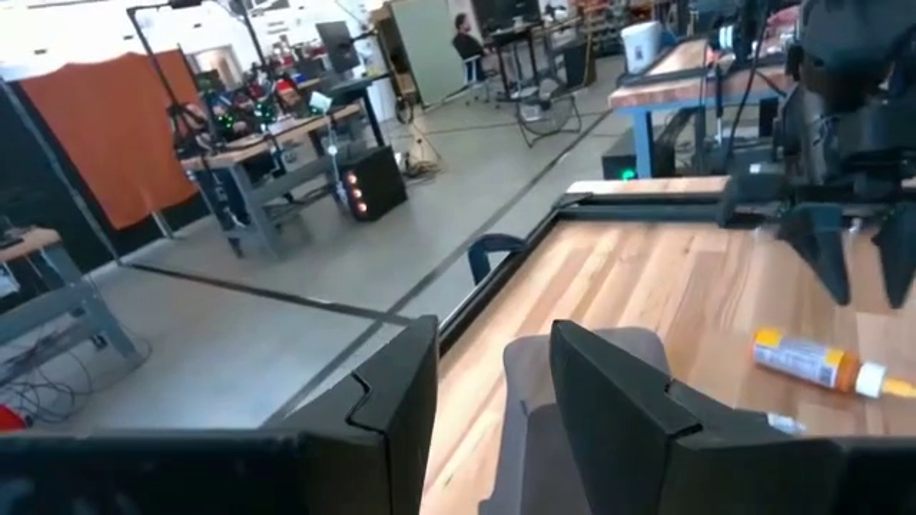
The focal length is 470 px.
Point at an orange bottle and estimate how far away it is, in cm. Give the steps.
Position in the image: (832, 366)
Endpoints: (828, 386), (840, 349)
Size in pixels = sqrt((840 - 828)^2 + (386 - 349)^2) = 39 px
True size ≈ 3.3 cm
Distance from the camera = focal length * true size / size in pixels = 470 * 3.3 / 39 = 39.8 cm
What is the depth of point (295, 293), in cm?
288.7
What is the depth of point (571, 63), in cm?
522.1
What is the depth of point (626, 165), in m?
2.234
